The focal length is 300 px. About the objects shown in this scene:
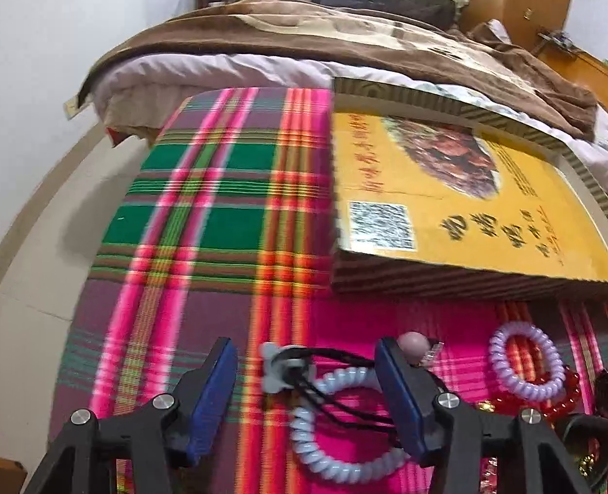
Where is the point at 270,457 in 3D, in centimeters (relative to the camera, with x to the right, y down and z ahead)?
(-1.4, 8.6, 10.0)

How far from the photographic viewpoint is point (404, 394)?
0.244 ft

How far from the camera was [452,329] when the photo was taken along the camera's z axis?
0.142 meters

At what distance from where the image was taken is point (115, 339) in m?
0.126

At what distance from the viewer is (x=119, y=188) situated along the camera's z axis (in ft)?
3.134

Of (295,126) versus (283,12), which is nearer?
(295,126)

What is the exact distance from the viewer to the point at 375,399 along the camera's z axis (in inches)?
4.66

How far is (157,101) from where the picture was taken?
53.9 cm

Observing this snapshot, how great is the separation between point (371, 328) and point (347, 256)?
4.2 centimetres

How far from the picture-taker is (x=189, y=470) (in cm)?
9.2

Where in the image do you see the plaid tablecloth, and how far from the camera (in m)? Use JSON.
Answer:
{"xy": [213, 225], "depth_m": 0.177}

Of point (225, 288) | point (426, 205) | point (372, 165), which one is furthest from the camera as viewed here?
point (372, 165)

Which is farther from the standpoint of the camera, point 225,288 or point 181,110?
point 181,110

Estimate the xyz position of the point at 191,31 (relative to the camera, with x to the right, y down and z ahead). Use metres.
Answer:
(-0.281, -0.545, 0.564)

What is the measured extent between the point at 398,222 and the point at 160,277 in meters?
0.148

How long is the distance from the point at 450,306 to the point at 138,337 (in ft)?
0.548

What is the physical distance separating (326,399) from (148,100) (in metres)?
0.675

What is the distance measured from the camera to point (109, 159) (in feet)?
3.531
